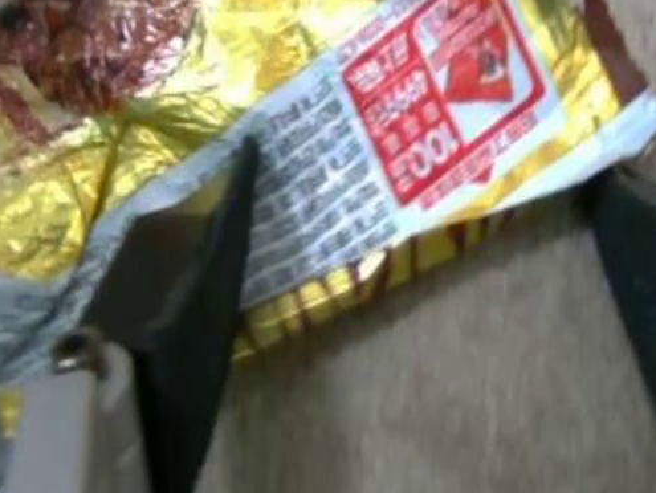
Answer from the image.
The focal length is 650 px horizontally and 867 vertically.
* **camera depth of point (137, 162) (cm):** 15
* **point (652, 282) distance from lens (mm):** 100
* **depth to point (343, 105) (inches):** 5
